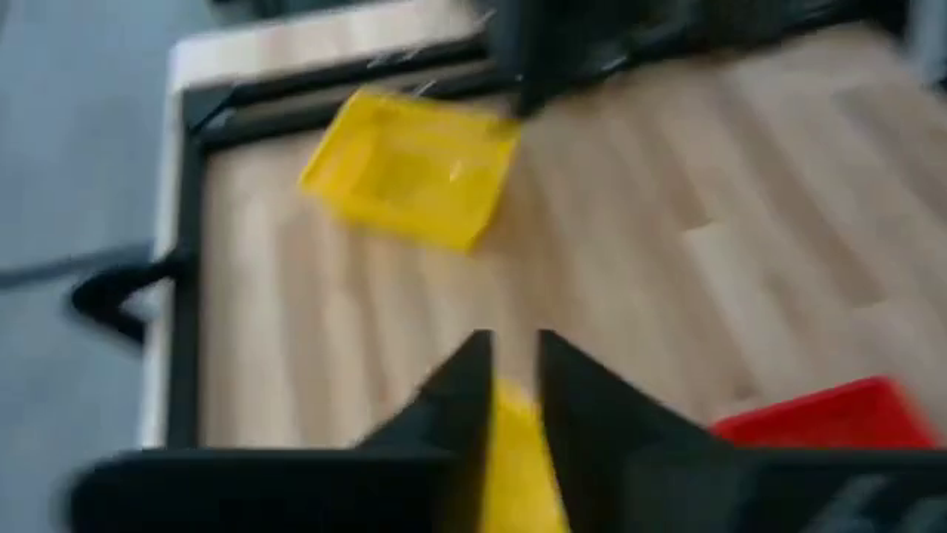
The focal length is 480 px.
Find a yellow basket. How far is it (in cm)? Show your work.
Location: (406, 169)
Opposite edges: (323, 140), (500, 188)
Size in the image = sqrt((500 - 323)**2 + (188 - 140)**2) = 183 px
Real size ~ 15.3 cm
Depth = focal length * real size / size in the image = 480 * 15.3 / 183 = 40.1 cm
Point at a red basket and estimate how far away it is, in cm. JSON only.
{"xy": [860, 415], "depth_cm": 33.7}
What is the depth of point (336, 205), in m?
0.389
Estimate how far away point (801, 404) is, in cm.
32.8
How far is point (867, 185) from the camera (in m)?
0.428
